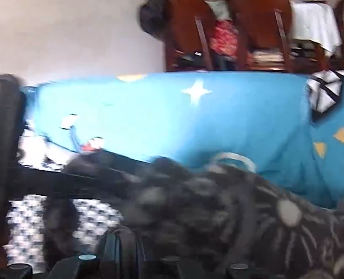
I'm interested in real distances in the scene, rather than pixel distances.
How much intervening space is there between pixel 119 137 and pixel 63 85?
23.9 centimetres

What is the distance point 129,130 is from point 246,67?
4.049ft

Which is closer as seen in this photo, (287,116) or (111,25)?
(287,116)

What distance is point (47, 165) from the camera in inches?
26.60

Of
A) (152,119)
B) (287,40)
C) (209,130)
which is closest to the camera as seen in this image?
(209,130)

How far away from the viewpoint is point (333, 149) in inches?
14.42

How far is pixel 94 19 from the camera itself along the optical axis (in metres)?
1.514

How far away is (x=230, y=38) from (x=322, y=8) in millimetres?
632

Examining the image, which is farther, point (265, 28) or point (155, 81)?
point (265, 28)

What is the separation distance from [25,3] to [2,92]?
1.283 m

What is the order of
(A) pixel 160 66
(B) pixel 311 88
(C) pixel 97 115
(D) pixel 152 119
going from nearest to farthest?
(B) pixel 311 88
(D) pixel 152 119
(C) pixel 97 115
(A) pixel 160 66

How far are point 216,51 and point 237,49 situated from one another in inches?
4.88

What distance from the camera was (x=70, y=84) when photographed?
720 mm

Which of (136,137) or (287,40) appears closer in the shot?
(136,137)

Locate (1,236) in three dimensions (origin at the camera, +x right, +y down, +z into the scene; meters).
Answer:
(-0.124, 0.071, 0.199)

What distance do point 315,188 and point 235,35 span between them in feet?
4.702

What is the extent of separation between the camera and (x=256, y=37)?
157.8cm

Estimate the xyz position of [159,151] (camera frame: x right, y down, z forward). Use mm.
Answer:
(-22, 20, 554)

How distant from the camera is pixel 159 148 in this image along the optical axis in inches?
21.82

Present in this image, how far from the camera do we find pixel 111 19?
1.609 m

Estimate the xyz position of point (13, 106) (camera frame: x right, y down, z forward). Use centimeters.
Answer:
(-9.9, -2.2, 17.9)

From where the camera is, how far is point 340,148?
14.17 inches

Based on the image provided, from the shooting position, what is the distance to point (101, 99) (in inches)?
25.52
